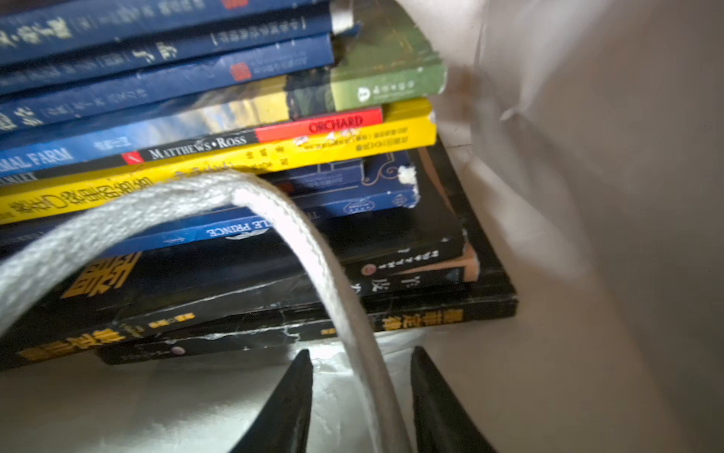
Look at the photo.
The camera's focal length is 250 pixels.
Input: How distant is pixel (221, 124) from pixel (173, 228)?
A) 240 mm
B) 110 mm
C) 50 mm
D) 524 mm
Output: C) 50 mm
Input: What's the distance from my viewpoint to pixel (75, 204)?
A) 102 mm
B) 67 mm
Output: A) 102 mm
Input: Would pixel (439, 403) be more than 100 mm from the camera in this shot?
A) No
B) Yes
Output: A) No
